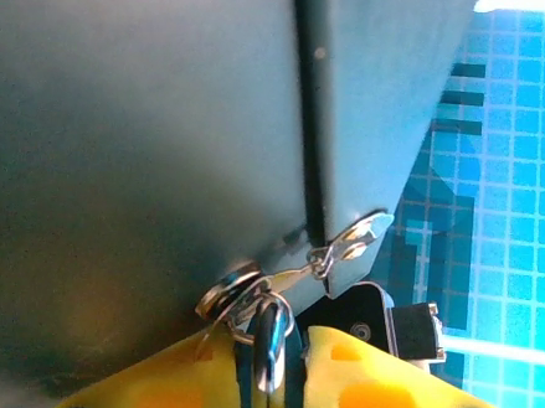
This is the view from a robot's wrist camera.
In camera coordinates, the surface at <82, 146> has a depth of 4.0cm.
From where the picture was taken, the surface at <471, 141> is about 66.7cm away.
Relative to the camera, the surface at <539, 356> sits at a depth of 60.8cm.
